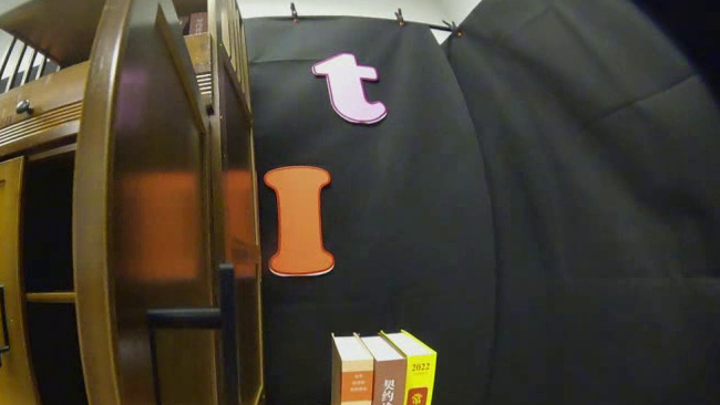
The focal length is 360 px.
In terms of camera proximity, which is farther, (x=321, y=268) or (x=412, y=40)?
(x=412, y=40)

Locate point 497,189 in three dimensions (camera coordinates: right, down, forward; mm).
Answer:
(245, -36, 594)

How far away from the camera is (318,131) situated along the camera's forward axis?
1.807 ft

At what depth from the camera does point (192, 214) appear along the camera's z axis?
0.165m

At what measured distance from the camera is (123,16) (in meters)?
0.091

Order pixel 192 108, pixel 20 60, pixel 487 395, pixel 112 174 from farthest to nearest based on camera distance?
pixel 487 395
pixel 20 60
pixel 192 108
pixel 112 174

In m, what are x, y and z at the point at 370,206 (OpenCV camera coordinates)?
(0.016, 0.006, 0.534)

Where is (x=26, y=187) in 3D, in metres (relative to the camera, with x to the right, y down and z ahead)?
(-0.252, -0.031, 0.188)

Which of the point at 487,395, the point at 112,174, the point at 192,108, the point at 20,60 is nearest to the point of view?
the point at 112,174

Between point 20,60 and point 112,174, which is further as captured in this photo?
point 20,60

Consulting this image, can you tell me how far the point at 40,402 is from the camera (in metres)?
0.142

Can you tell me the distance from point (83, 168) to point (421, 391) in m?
0.250

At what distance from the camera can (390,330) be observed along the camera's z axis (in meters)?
0.493

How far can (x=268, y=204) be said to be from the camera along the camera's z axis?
0.493 m

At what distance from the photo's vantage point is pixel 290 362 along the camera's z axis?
0.448 meters

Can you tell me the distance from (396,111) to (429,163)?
0.113m

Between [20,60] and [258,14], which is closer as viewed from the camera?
[20,60]

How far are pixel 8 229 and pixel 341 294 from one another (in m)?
0.421

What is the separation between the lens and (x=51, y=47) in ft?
1.273

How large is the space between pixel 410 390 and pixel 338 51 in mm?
619

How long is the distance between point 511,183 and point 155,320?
0.595m

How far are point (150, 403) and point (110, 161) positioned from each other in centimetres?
9.2

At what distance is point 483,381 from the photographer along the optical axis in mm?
505
